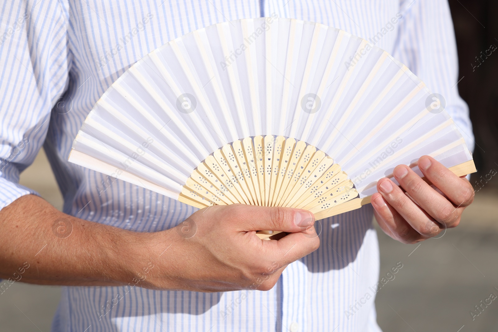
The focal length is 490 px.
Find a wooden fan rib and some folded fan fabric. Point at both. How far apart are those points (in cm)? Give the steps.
Wooden fan rib: at (366, 200), depth: about 50.3 cm
Folded fan fabric: at (269, 113), depth: about 48.5 cm
Difference across the image: about 13.4 cm
Depth difference = 50.3 - 48.5 = 1.8 cm
Distance = sqrt(difference across the image^2 + depth difference^2) = sqrt(13.4^2 + 1.8^2) = 13.5 cm
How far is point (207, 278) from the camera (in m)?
0.467
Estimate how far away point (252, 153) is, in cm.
48.7
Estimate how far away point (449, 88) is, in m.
0.616
